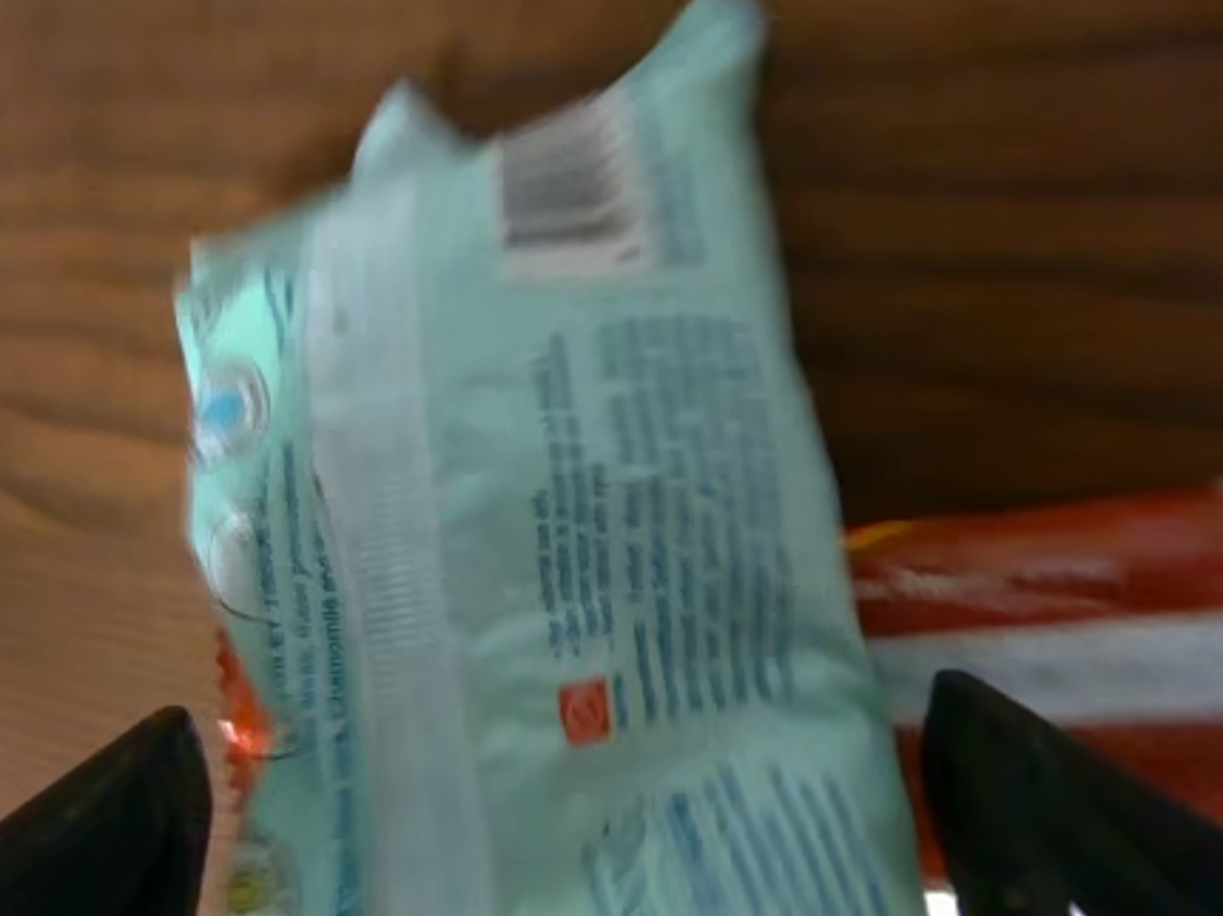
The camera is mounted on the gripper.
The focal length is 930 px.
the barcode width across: 1.4 cm
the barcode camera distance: 9.8 cm
